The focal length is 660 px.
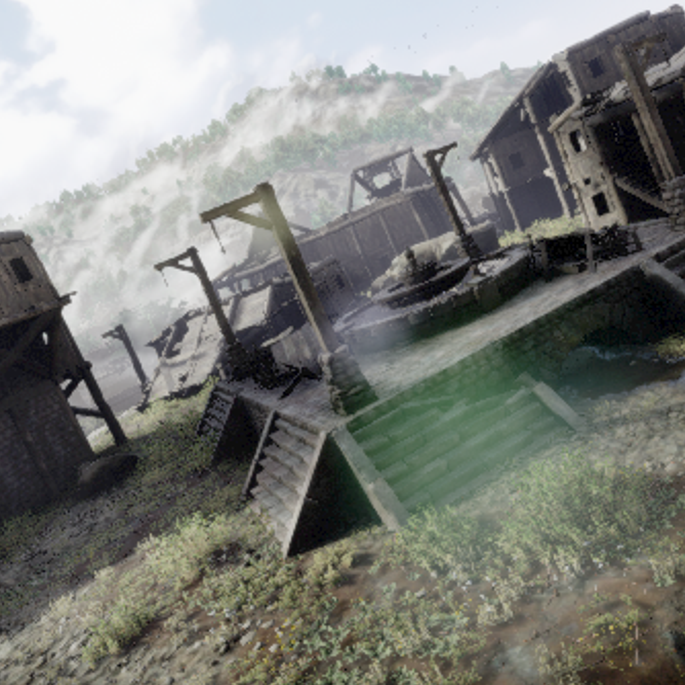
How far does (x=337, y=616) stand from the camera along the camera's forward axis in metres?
9.62

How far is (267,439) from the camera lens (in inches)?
612

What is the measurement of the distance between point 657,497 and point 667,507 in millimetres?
247

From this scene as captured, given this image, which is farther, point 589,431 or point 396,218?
point 396,218

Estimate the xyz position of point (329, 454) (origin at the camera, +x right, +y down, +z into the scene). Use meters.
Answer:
(-0.27, 1.96, 12.20)

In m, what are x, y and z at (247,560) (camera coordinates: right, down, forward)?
(-1.77, 3.90, 12.37)

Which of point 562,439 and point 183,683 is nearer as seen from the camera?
point 183,683

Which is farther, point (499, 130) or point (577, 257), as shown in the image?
point (499, 130)

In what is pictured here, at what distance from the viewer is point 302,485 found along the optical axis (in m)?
13.0

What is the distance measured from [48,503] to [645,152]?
88.1 ft

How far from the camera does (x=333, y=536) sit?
12.0 m

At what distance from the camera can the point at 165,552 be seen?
13.0 meters

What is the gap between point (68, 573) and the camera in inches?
624

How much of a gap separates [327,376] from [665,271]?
25.3 ft

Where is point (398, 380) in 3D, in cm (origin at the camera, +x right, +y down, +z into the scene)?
(115, 72, 1400)

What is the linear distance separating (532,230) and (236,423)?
27.3 m

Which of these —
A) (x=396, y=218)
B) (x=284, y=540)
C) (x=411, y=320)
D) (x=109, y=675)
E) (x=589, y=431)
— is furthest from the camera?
(x=396, y=218)

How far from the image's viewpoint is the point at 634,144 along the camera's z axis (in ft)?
88.8

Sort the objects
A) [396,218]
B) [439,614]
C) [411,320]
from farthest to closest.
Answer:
1. [396,218]
2. [411,320]
3. [439,614]

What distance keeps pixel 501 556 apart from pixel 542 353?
18.1 ft

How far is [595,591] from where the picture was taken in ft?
26.2

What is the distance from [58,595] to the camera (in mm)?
14730

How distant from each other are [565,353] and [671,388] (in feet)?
7.58
